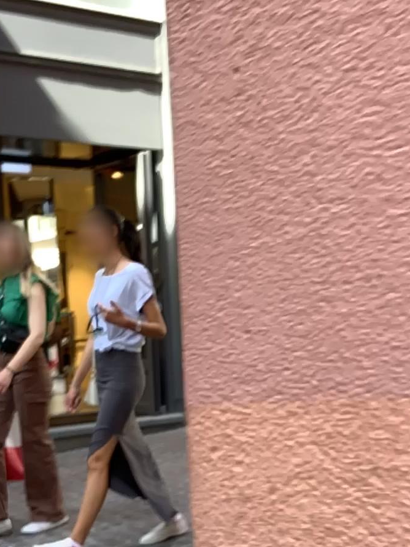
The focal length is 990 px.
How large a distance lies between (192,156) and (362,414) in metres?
0.58

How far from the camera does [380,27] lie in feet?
5.05

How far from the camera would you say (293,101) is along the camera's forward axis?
1660 mm

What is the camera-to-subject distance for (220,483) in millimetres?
1788

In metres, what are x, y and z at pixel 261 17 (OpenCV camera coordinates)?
(0.10, -0.42, 1.71)

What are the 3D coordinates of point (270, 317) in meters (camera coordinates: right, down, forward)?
(0.11, 0.08, 1.70)

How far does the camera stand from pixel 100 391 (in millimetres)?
4839

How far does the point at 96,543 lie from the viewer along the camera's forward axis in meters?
4.75

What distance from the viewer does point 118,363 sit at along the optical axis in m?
4.77

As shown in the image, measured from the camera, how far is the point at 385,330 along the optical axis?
1534 millimetres

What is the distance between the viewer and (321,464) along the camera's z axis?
162 centimetres

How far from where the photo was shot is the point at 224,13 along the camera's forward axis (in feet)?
5.78

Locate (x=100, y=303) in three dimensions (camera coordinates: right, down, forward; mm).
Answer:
(-506, 148, 4817)
